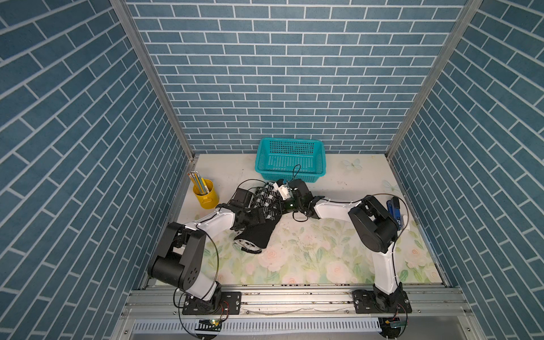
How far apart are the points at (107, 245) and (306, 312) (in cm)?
70.5
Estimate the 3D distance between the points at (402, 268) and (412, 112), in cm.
73.1
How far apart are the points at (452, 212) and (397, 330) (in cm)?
48.1
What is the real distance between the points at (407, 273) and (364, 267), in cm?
16.6
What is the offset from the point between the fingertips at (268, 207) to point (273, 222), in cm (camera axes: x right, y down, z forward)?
2.5, 6.4, -1.4
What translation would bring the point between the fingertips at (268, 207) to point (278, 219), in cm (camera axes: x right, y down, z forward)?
4.8, 5.2, -0.2
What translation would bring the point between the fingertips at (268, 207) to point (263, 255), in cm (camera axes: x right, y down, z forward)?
-1.4, 18.5, -7.2
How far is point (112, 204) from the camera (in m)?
0.692
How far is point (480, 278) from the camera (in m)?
0.703
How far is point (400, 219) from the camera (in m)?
0.933
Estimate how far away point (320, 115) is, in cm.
106.6
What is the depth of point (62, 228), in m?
0.535
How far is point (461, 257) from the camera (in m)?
0.782
